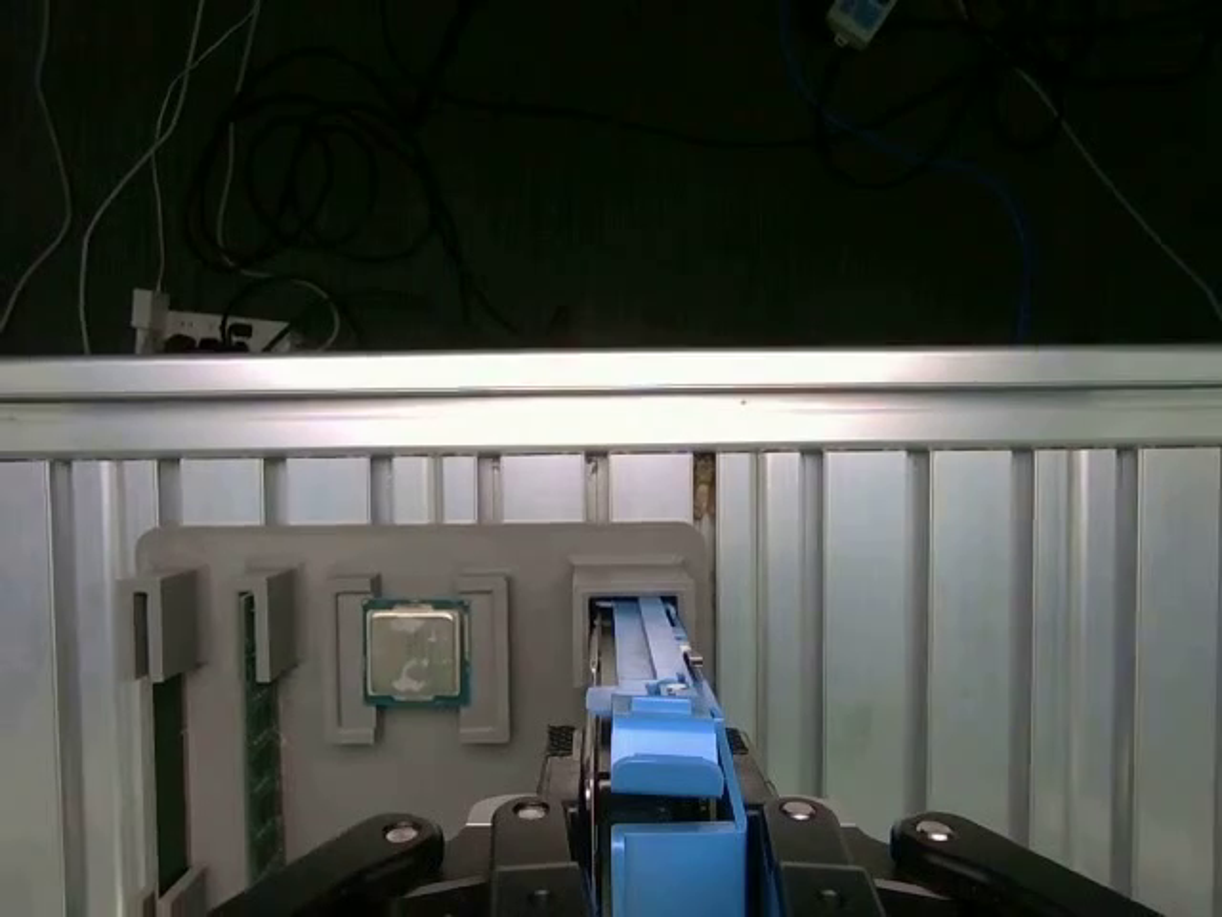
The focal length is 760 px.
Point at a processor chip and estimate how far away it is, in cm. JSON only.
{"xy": [413, 652], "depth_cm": 26.1}
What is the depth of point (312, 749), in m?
0.272
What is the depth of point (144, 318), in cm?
105.9
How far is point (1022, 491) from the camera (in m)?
0.283
